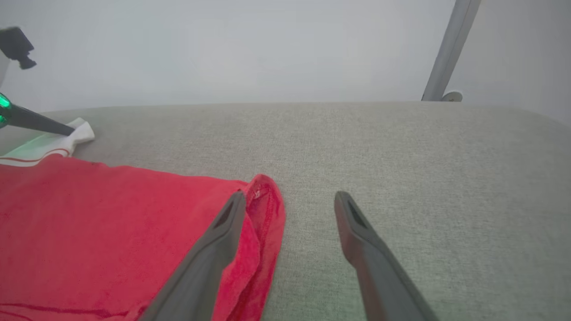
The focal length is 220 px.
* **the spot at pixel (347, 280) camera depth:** 6.2 in
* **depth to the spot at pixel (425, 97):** 19.8 in
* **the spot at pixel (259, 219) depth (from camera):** 7.3 in
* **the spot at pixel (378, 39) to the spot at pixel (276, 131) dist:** 11.8 in
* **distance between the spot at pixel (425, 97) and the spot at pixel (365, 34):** 8.6 in
